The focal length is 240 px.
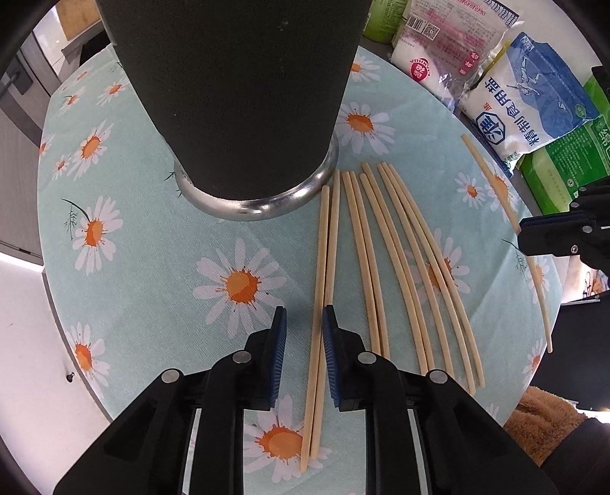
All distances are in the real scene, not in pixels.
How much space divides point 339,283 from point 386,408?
0.295ft

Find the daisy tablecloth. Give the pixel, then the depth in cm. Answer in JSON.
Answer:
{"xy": [134, 236], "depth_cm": 13.4}

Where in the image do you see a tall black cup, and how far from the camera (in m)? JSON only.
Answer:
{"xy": [236, 95], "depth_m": 0.061}

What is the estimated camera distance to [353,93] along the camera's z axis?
18.2 cm

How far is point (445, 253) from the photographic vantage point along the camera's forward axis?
0.505 feet

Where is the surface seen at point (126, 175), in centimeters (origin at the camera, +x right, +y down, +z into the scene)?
(-14.7, -6.5, 14.3)

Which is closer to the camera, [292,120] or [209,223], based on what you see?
[292,120]

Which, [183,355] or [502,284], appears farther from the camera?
[502,284]

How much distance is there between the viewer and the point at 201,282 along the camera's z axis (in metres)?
0.133

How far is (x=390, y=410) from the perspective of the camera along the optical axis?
0.055m

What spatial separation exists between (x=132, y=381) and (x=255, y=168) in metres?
0.161

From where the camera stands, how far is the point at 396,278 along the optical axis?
14.5 cm

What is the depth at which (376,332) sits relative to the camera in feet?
0.441

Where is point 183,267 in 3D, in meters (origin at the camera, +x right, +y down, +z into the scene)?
(-0.077, 0.008, 0.134)

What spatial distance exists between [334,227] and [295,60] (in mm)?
105

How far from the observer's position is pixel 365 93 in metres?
0.183

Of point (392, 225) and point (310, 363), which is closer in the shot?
point (310, 363)

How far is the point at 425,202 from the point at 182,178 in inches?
7.00

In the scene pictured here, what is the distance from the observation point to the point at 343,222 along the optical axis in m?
0.150
